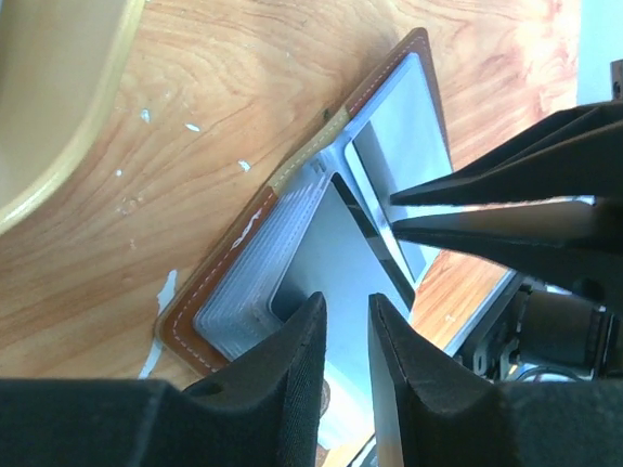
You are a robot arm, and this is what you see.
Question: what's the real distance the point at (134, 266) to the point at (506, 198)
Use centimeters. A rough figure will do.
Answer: 11 cm.

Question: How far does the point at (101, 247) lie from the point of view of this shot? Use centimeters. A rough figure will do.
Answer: 12 cm.

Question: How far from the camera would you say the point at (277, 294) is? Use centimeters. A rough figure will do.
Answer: 14 cm.

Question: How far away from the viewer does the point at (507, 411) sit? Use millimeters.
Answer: 32 mm.

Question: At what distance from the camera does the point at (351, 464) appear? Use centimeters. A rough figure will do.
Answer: 22 cm.

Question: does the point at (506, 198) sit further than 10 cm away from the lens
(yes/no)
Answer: Yes.

